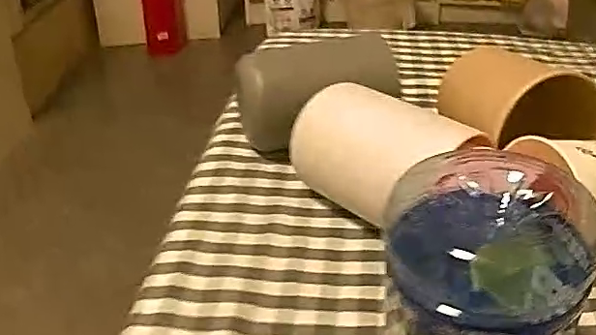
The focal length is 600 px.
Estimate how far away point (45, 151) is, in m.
1.364
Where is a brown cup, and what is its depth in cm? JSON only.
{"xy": [501, 93], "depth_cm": 33.1}
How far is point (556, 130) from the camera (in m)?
0.371
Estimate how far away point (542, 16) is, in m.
1.978
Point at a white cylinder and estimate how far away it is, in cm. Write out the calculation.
Position in the image: (356, 141)
Opposite edges: (352, 212), (406, 103)
Size in the image = sqrt((406 - 352)^2 + (212 - 103)^2) = 122 px
Physical size ≈ 6.6 cm
Depth = focal length * physical size / size in the image = 600 * 6.6 / 122 = 32.5 cm
